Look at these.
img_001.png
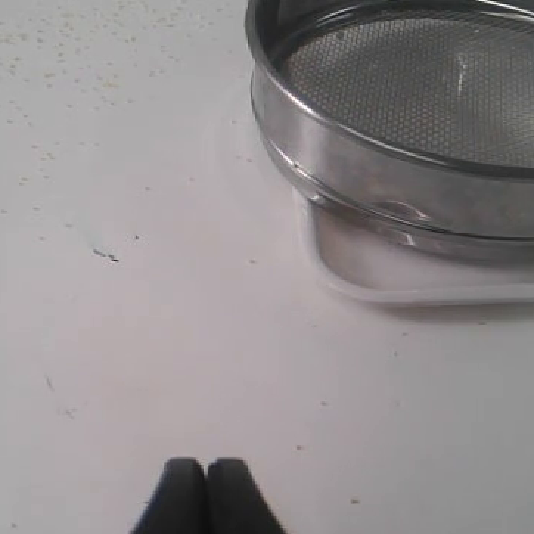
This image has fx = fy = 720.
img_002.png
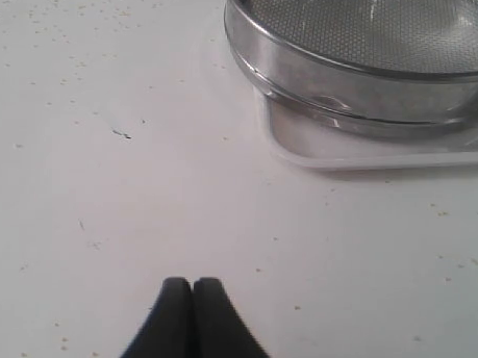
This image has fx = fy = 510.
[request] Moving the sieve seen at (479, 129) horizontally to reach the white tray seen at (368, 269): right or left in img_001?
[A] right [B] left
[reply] [B] left
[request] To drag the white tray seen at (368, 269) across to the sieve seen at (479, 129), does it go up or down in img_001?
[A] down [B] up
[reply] [B] up
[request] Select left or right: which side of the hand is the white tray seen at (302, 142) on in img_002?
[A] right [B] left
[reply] [A] right
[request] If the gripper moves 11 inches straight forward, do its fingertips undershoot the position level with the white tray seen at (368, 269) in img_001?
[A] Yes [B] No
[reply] [B] No
